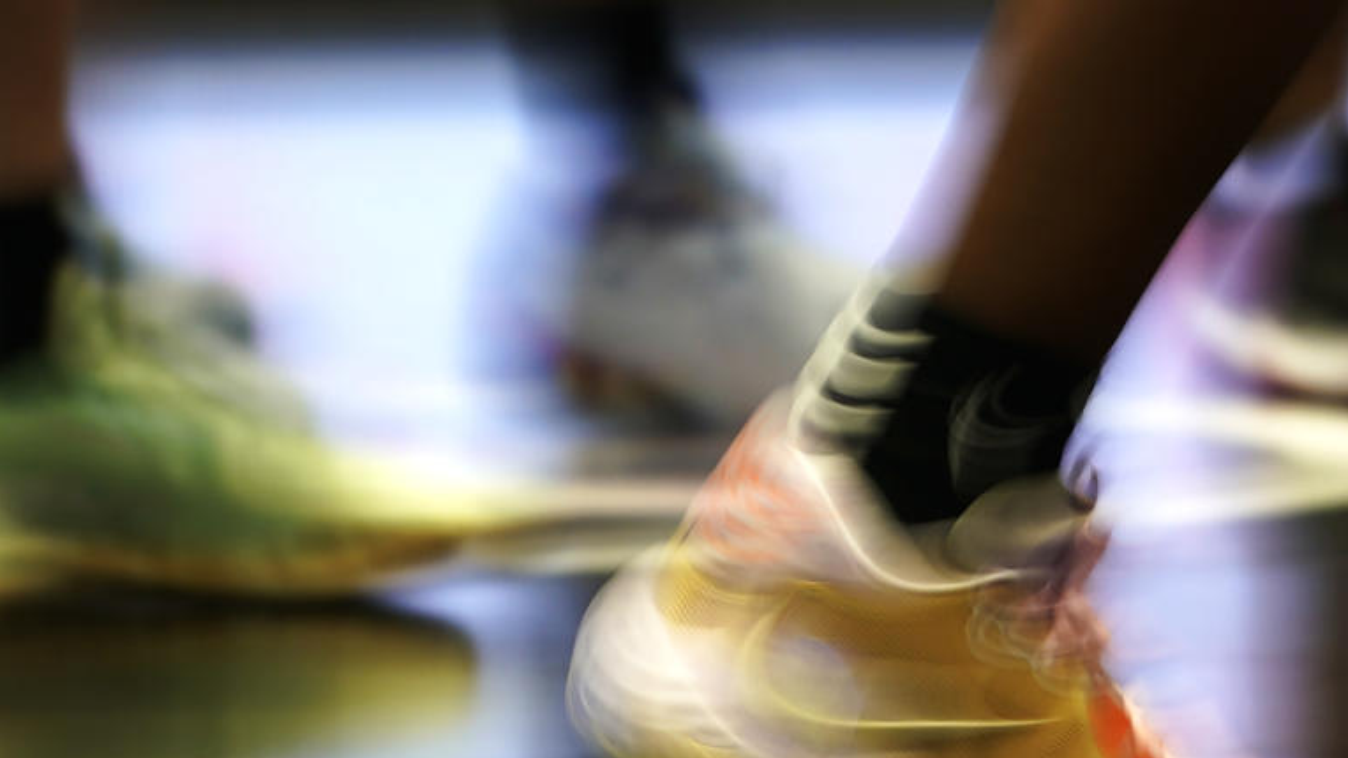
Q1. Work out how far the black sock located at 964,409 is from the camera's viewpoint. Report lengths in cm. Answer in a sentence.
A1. From where the picture was taken, the black sock located at 964,409 is about 137.8 cm away.

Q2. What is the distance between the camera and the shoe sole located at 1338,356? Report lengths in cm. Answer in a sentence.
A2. From the lens, the shoe sole located at 1338,356 is about 278.7 cm away.

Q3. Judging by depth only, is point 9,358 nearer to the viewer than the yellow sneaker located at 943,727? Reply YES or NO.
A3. NO

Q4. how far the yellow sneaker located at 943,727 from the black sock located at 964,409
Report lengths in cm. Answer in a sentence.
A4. The vector from the yellow sneaker located at 943,727 to the black sock located at 964,409 has a length of 12.1 cm.

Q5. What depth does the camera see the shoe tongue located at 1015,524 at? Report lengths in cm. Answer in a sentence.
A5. The shoe tongue located at 1015,524 sits 140.3 cm from the camera.

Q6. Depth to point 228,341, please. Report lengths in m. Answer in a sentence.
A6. The distance between the lens and point 228,341 is 2.139 m.

